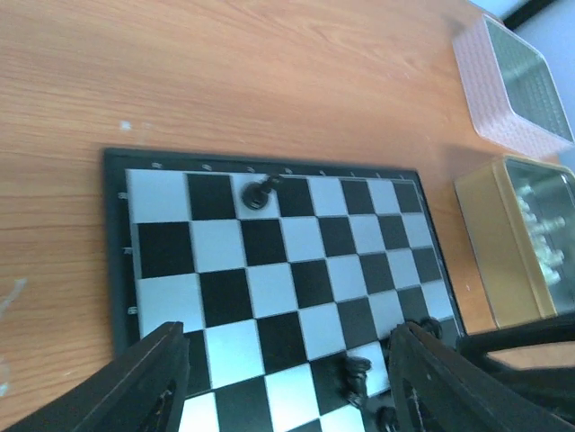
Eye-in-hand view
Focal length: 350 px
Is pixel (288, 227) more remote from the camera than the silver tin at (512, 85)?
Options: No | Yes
No
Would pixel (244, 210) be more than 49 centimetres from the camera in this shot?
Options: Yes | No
No
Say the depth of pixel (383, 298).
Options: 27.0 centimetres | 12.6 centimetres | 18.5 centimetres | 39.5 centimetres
27.0 centimetres
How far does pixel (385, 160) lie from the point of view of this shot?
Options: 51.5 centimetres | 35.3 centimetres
35.3 centimetres
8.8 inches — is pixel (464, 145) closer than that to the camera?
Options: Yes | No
No
